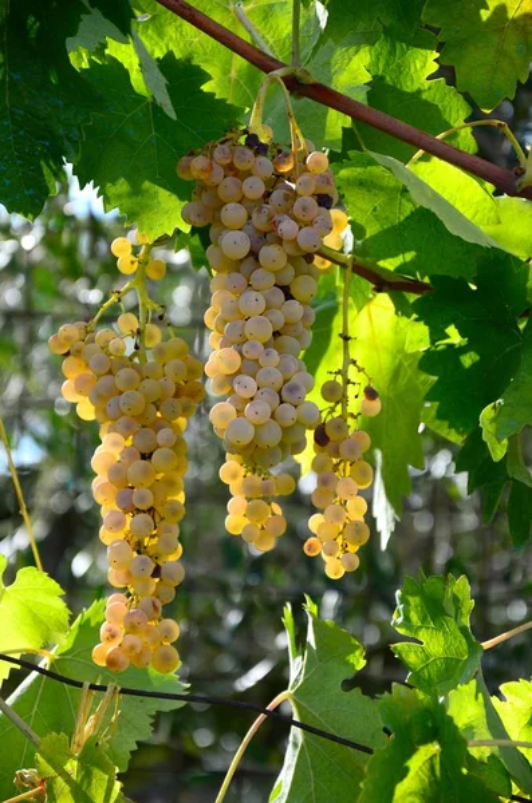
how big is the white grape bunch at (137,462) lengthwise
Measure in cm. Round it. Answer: 23
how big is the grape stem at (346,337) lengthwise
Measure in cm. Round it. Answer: 9
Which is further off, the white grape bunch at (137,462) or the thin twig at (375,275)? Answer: thin twig
